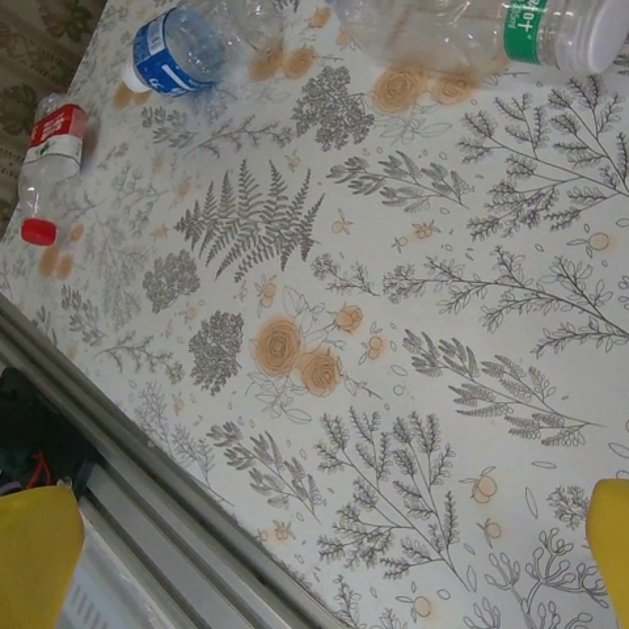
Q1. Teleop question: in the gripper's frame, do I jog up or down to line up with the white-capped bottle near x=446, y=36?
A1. up

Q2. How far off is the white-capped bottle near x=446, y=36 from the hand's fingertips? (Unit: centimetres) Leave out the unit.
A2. 27

